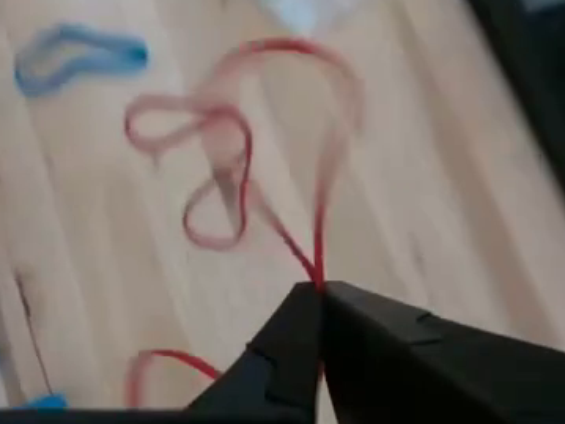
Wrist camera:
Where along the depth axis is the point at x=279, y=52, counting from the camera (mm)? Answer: 331
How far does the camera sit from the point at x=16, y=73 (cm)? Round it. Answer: 28
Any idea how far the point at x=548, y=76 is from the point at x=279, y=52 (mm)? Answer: 196
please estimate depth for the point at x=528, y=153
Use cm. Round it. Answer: 36
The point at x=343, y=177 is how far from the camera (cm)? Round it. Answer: 32
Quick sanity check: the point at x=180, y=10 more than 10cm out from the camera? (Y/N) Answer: Y.
